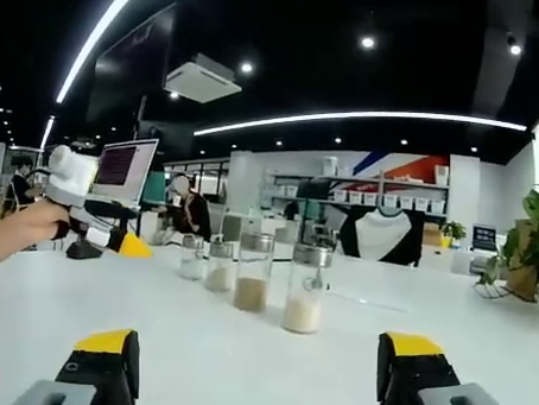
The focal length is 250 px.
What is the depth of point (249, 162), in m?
5.92
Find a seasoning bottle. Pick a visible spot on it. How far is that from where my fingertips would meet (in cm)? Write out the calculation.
Where the fingertips would meet: pixel (277, 325), depth ≈ 12.8 cm
Seasoning bottle: pixel (312, 259), depth ≈ 31.4 cm
Forward = object depth − fingertip depth = 31.4 − 12.8 = 18.6 cm
Right of the fingertips ≈ 6.0 cm
Down from the fingertips ≈ -0.9 cm
Total distance = √(forward² + right² + down²) = √(18.6² + 6.0² + (-0.9)²) = 19.6 cm
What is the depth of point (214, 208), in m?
2.89
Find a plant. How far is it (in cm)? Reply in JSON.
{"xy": [455, 229], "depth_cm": 232.1}
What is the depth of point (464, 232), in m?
2.22
